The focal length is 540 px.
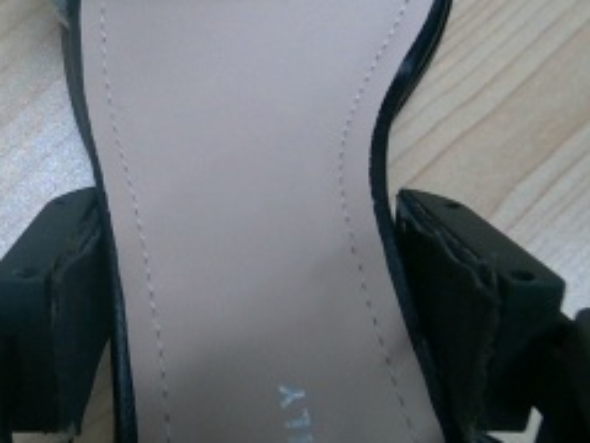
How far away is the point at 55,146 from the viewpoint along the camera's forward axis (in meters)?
0.11

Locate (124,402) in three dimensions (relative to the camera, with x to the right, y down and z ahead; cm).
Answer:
(-2.4, 2.6, 7.3)

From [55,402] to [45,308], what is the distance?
14 mm

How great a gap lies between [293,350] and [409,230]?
31 millimetres

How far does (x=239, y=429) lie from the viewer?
74 millimetres

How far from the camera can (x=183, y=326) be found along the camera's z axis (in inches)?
3.11

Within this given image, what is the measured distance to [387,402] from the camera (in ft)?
0.26

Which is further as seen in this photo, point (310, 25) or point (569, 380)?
point (310, 25)

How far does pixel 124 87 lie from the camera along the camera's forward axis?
0.10 m

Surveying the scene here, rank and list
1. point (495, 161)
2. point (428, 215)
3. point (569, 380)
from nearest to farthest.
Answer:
1. point (569, 380)
2. point (428, 215)
3. point (495, 161)

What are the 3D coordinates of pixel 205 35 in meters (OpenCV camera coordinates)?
(-0.018, -0.037, 0.105)

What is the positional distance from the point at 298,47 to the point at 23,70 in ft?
0.20

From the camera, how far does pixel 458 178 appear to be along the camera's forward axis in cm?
13.2

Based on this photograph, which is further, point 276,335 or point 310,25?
point 310,25

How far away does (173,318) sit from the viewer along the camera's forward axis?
79 millimetres

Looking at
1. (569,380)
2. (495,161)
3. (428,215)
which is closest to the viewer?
(569,380)

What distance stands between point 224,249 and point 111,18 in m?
0.05

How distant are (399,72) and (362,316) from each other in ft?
0.17

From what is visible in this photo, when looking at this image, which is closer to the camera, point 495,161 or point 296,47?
point 296,47

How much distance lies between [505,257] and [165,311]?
0.05 meters

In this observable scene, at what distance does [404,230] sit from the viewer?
0.321 feet

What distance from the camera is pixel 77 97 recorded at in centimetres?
9.7

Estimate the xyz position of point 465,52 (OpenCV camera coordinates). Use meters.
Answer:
(0.040, -0.041, 0.137)
